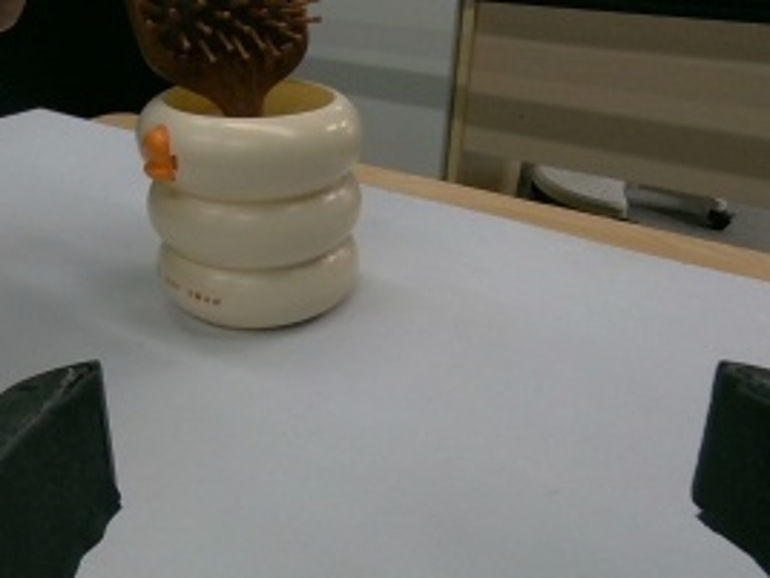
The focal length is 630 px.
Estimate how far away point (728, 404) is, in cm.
8.4
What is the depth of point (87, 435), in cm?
8.2
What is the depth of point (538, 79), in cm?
134.1
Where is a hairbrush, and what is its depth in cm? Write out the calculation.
Pixel: (222, 47)
Opposite edges: (145, 58), (300, 58)
Apparent size = 300 − 145 = 155 px
Real size ≈ 6.7 cm
Depth = focal length × real size ÷ apparent size = 630 × 6.7 ÷ 155 = 27.2 cm
